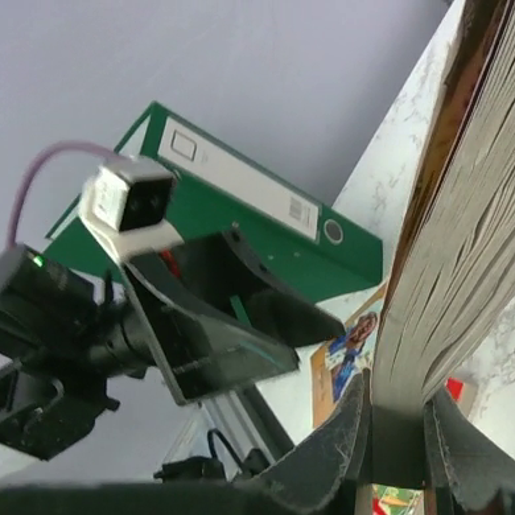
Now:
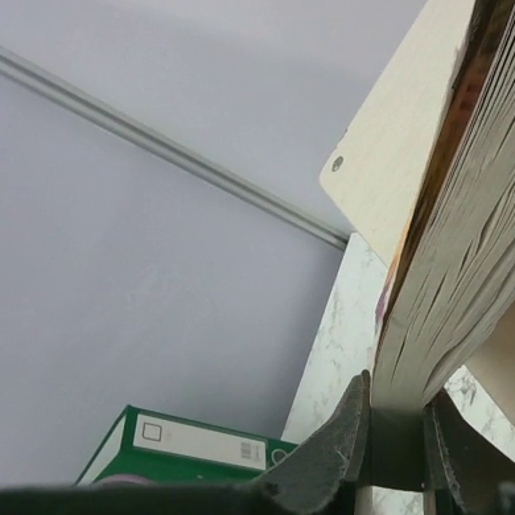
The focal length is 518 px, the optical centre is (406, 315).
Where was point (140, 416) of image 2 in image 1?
[170, 121]
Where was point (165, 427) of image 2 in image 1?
[201, 146]
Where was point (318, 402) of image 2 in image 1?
[384, 184]
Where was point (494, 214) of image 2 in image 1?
moved
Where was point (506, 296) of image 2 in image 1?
moved
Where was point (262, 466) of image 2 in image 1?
[311, 235]
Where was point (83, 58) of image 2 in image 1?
out of view
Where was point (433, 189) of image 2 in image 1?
moved
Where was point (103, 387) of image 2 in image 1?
[121, 91]
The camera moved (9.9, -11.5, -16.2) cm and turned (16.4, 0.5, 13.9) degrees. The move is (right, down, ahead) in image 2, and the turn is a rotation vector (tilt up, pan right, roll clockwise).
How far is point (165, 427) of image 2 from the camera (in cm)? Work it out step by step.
In image 1: (201, 146)
Lens distortion: small
With the camera's turn undone = (201, 146) rotated by (-16.4, -0.5, -13.9) degrees = (187, 350)
Parallax in y = 350 − 427 = -77 px
Pixels from centre = 350 − 315 = 35 px
Depth = (focal length × move down − pixels from centre × move ahead) ÷ parallax = (518 × (-11.5) − 35 × (-16.2)) ÷ (-77) = (-5957 − (-567)) ÷ (-77) = -5390 ÷ (-77) = 70.0 cm
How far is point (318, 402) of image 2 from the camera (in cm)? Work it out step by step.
In image 1: (384, 184)
Lens distortion: small
With the camera's turn undone = (384, 184) rotated by (-16.4, -0.5, -13.9) degrees = (368, 343)
Parallax in y = 343 − 402 = -59 px
Pixels from centre = 343 − 315 = 28 px
Depth = (focal length × move down − pixels from centre × move ahead) ÷ parallax = (518 × (-11.5) − 28 × (-16.2)) ÷ (-59) = (-5957 − (-453.6)) ÷ (-59) = -5503.4 ÷ (-59) = 93.3 cm
